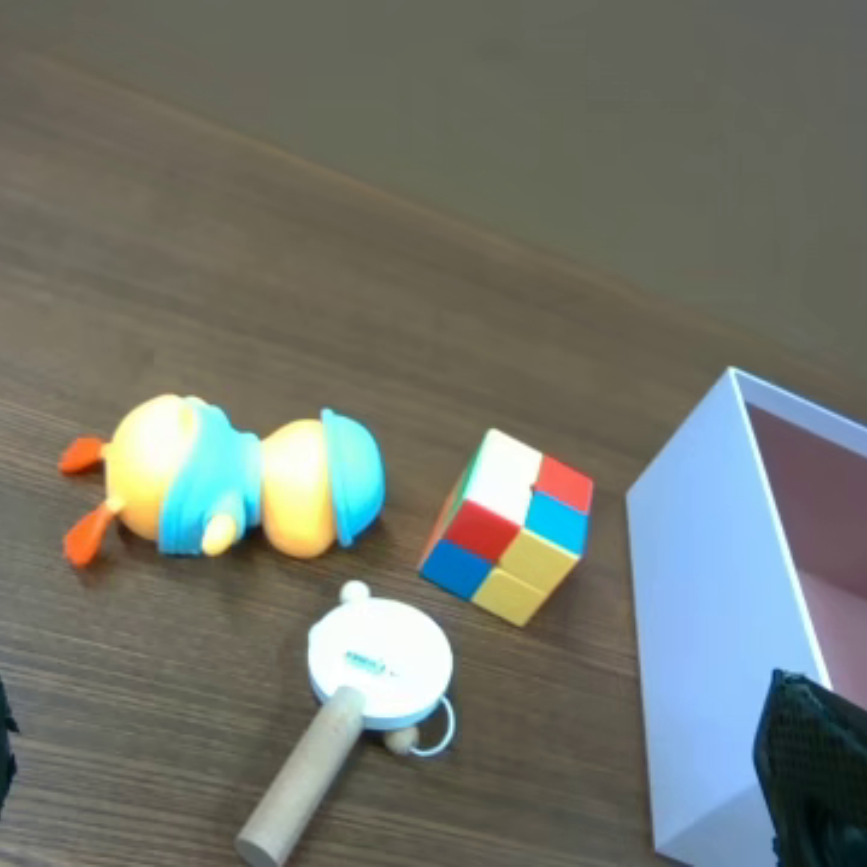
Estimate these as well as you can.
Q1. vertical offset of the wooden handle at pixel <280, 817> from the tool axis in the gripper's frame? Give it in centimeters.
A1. For the arm to point straight at the wooden handle at pixel <280, 817>, its up/down shift in the gripper's own frame is 12.4 cm down.

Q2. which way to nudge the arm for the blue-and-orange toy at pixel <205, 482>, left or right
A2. Left for the blue-and-orange toy at pixel <205, 482>.

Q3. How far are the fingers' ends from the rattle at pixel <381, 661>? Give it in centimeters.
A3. 18.0 cm from the fingertips.

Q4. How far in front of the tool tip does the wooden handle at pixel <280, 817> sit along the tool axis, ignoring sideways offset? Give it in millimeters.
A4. 81 mm ahead.

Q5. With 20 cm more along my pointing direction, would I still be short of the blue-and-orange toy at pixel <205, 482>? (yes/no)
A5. No.

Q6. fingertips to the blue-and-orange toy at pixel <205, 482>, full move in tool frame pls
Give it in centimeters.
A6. It's 6.2 cm left, 6.1 cm down and 16.4 cm forward.

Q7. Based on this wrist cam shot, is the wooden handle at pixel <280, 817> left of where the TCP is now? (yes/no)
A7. Yes.

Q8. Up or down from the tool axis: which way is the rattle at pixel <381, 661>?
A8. In the gripper frame, pointing straight at the rattle at pixel <381, 661> requires the gripper to move down.

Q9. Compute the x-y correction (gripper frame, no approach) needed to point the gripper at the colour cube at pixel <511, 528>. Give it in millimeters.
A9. The alignment correction needed for the colour cube at pixel <511, 528> in the gripper's frame is 48 mm right and 90 mm down.

